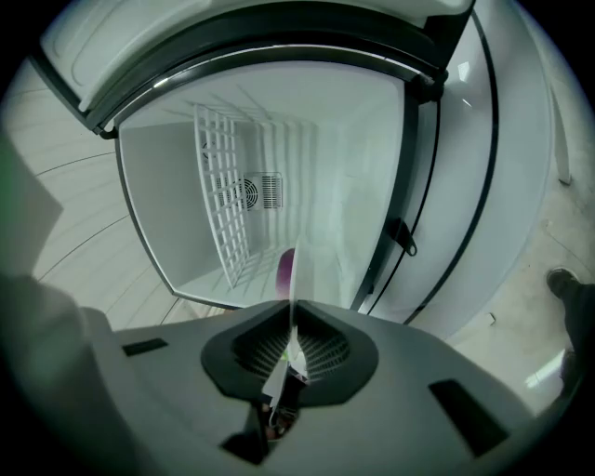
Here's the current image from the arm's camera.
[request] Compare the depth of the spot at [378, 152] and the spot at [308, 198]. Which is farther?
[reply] spot at [308, 198]
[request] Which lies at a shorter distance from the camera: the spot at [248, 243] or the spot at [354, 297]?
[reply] spot at [354, 297]
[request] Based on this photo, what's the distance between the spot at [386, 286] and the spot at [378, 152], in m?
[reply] 0.216
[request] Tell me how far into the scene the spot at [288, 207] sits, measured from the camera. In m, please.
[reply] 0.386
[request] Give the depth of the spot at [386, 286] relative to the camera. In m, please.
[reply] 0.217
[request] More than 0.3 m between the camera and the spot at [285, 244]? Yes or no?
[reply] yes
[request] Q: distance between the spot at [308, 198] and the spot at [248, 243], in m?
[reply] 0.215
